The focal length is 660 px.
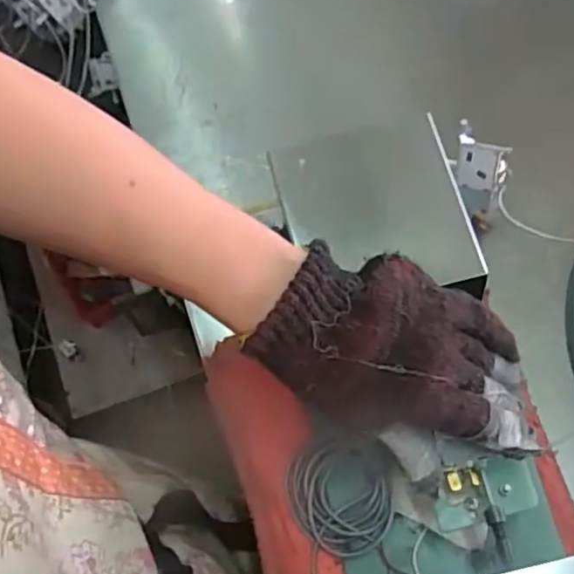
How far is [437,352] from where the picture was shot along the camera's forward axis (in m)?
0.324

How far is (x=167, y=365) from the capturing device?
1.366 meters

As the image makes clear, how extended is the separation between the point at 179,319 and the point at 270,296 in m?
0.863

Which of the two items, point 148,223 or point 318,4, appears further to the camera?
point 318,4

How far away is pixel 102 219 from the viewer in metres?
0.348

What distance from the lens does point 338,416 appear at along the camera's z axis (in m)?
0.346

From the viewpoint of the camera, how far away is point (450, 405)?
325mm

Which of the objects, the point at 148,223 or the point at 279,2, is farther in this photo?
the point at 279,2

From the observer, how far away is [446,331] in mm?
332

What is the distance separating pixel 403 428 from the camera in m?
0.355

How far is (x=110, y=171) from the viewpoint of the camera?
0.348 metres

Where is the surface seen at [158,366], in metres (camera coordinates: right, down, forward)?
(-0.249, 0.173, 1.371)

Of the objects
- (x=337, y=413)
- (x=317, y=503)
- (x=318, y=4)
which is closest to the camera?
(x=337, y=413)

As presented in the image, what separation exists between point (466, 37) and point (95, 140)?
466 mm

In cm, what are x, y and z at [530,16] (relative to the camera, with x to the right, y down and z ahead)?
(24.6, -26.1, 68.2)

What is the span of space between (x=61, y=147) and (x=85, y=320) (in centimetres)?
110.1

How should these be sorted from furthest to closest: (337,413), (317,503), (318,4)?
1. (318,4)
2. (317,503)
3. (337,413)

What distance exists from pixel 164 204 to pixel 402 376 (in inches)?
5.67

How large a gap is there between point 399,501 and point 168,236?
21.6 centimetres

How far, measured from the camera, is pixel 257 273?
0.347 metres

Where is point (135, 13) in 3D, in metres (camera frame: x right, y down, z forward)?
(-0.135, -0.248, 0.713)

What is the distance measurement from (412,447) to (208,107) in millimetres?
505
